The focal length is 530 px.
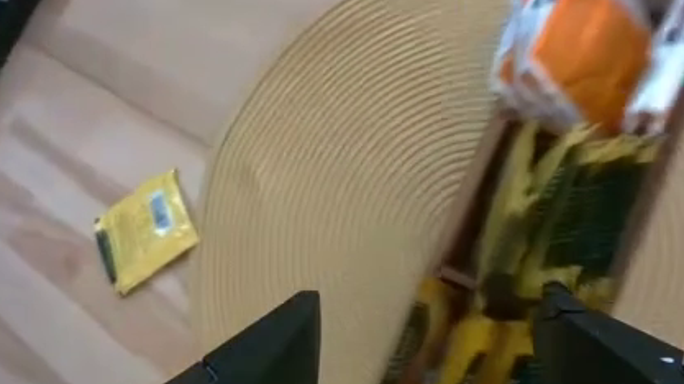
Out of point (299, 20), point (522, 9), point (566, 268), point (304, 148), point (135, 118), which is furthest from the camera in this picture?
point (135, 118)

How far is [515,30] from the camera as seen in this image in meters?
0.22

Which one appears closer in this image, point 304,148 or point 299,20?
point 304,148

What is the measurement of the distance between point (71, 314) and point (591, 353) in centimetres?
38.5

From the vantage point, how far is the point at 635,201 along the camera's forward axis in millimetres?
180

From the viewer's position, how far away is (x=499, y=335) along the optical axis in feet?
0.64

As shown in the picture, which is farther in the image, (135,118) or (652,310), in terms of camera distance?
(135,118)

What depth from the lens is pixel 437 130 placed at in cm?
30.5

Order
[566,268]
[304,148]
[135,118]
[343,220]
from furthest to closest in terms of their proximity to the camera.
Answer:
1. [135,118]
2. [304,148]
3. [343,220]
4. [566,268]

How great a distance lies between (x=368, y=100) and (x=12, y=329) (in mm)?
309

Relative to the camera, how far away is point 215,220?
351 mm

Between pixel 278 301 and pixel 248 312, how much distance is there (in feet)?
0.07

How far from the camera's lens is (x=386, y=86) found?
0.33m

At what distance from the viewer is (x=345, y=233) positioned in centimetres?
31.1

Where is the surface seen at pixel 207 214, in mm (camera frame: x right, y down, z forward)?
(-86, 15, 355)

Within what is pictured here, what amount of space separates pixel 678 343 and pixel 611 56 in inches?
5.26

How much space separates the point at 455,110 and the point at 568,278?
0.471ft

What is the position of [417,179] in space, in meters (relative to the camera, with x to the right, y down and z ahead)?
(0.043, -0.007, 0.302)

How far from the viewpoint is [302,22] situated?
365 mm

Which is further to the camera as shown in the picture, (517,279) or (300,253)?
(300,253)

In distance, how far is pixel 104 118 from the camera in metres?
0.42

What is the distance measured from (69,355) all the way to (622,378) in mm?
389

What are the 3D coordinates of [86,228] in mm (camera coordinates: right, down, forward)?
(-183, 27, 398)
